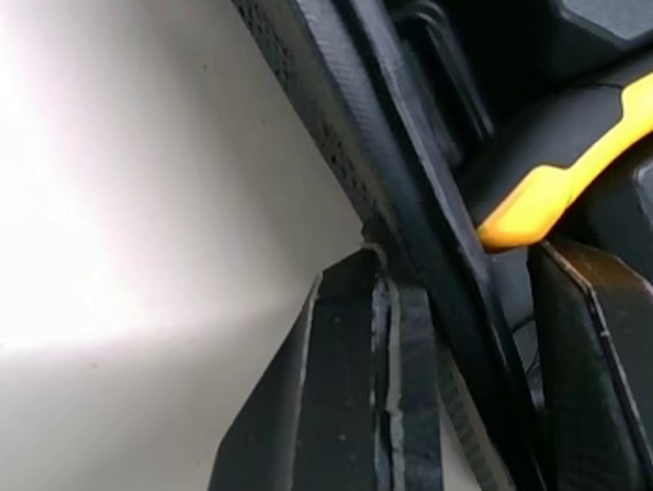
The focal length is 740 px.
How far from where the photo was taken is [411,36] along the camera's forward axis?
10.1 centimetres

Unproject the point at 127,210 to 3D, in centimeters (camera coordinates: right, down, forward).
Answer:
(-2.5, -0.5, 10.0)

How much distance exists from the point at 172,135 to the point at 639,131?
0.061 metres

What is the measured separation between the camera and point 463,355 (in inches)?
3.39

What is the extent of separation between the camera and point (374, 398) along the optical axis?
0.214 feet

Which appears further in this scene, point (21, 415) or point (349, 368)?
point (21, 415)

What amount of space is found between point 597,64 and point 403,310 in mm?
45

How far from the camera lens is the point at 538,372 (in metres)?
0.095

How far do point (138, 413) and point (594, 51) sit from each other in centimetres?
7.5

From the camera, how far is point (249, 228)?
102mm

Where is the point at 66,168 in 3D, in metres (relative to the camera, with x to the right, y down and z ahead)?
(-0.033, -0.010, 0.098)

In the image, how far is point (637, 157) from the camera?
9.5 centimetres

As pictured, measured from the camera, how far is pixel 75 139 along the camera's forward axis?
9.9 centimetres

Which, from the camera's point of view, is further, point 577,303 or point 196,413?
point 196,413

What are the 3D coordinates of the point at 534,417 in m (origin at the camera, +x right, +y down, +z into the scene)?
(0.026, 0.021, 0.089)

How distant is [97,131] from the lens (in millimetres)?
99

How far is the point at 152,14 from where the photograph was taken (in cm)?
10.1

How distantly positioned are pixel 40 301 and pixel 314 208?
0.119 ft

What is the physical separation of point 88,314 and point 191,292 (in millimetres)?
13
